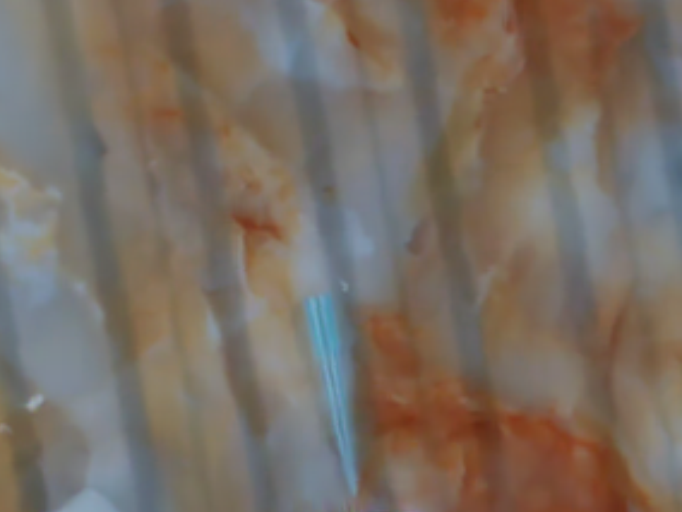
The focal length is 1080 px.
- From where this photo was taken, how far away is the point at x=294, y=217 in inches?
= 15
- How far does the point at x=13, y=289 lie from the point of view of this shot in inches?
= 15
- Straight-line distance, the point at x=493, y=246 to the point at x=171, y=260 in inches?
= 4
- Quick one: depth of the point at x=519, y=253 in inches?
= 15
- The point at x=260, y=352 and the point at x=627, y=205: distance in inches?
= 5
- Estimate the distance from the camera to the point at x=493, y=246. Report lengths in inches.
= 15
